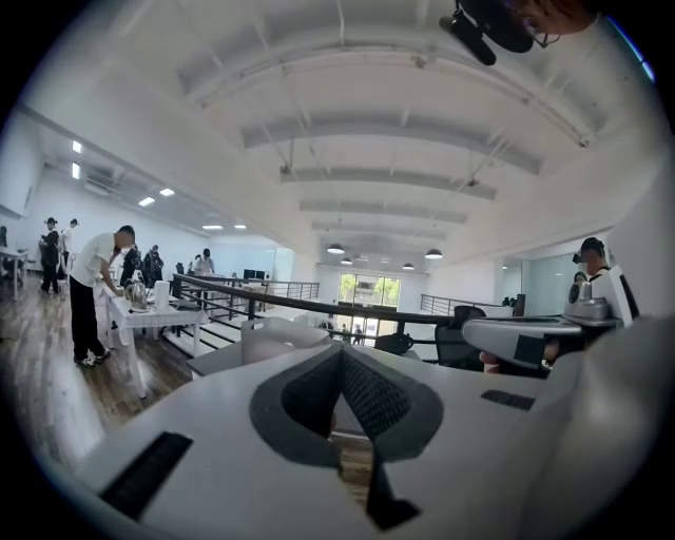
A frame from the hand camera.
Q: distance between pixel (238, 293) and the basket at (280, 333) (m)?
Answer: 0.913
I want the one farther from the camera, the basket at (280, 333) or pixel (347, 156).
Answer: pixel (347, 156)
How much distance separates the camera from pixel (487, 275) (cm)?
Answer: 354.7
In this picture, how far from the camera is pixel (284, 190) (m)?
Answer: 4.086
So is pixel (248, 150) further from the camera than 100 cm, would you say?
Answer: Yes.
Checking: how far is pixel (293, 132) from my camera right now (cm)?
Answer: 211.1
